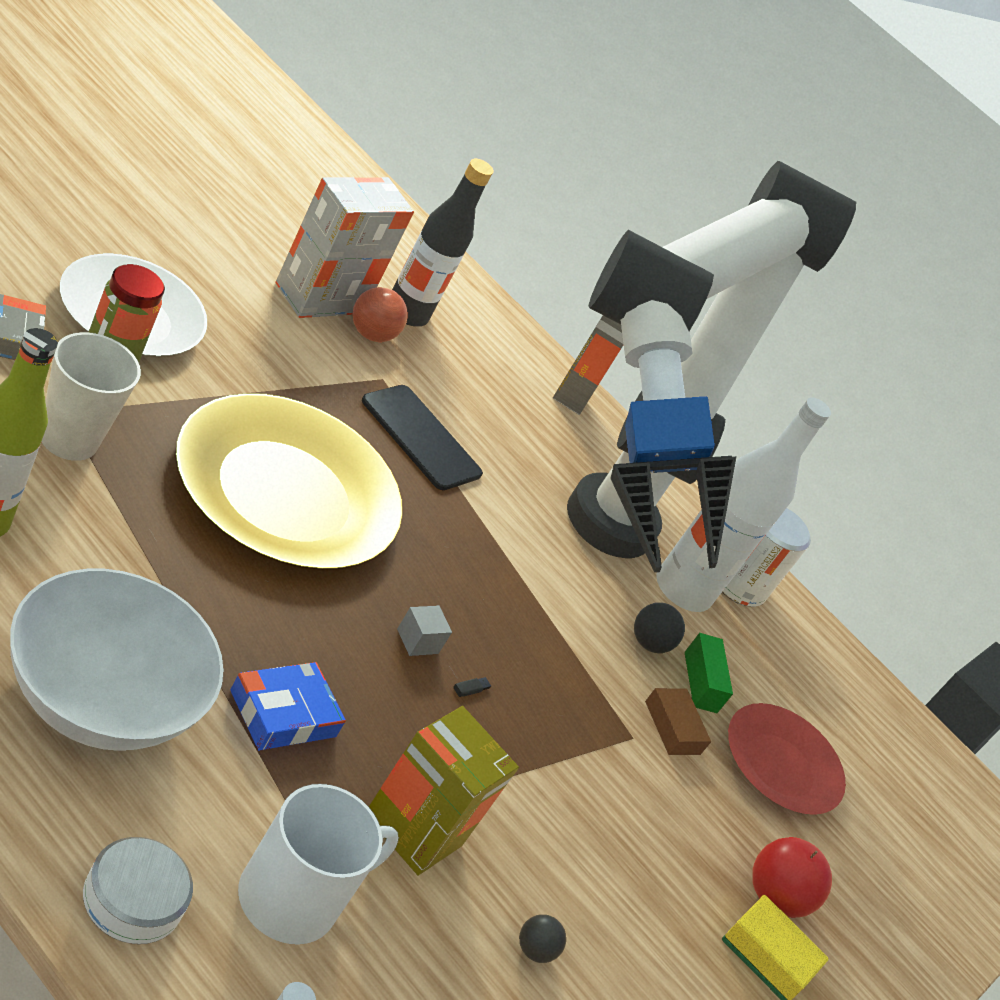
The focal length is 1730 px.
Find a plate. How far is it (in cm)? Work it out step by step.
Position in the image: (289, 480)
Opposite edges: (182, 427), (395, 533)
Apparent span = √((395 - 182)² + (533 - 427)²) = 238 px
Real span ≈ 25.2 cm
Depth = focal length · real span / apparent span = 1730 · 25.2 / 238 = 183.2 cm
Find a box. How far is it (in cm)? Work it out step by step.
Position in the image: (343, 244)
Opposite edges: (313, 316), (375, 177)
Apparent span = √((375 - 313)² + (316 - 177)²) = 152 px
Real span ≈ 18.3 cm
Depth = focal length · real span / apparent span = 1730 · 18.3 / 152 = 208.3 cm
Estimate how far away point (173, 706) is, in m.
1.570
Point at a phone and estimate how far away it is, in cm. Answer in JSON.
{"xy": [422, 437], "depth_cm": 201.4}
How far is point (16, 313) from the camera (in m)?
1.839
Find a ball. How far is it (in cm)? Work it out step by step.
Position in the image: (542, 938)
Opposite edges: (542, 914), (542, 962)
Apparent span = 962 - 914 = 48 px
Real span ≈ 4.2 cm
Depth = focal length · real span / apparent span = 1730 · 4.2 / 48 = 151.4 cm
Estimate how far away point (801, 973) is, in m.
1.650
